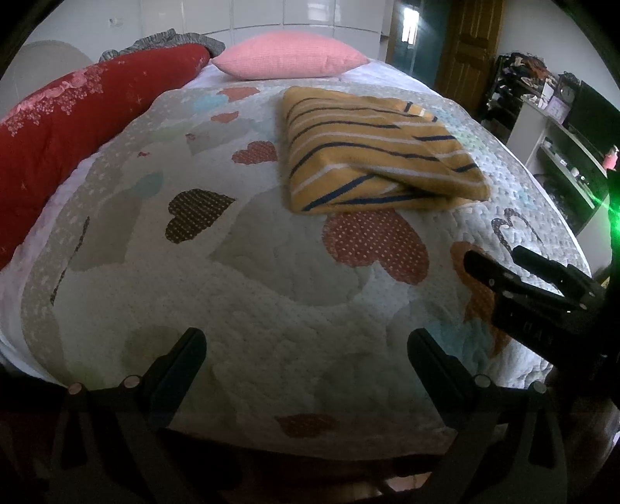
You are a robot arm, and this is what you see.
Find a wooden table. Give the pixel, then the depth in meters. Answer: Can't see any wooden table
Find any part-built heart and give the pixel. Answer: Not found
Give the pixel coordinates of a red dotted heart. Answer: column 376, row 248
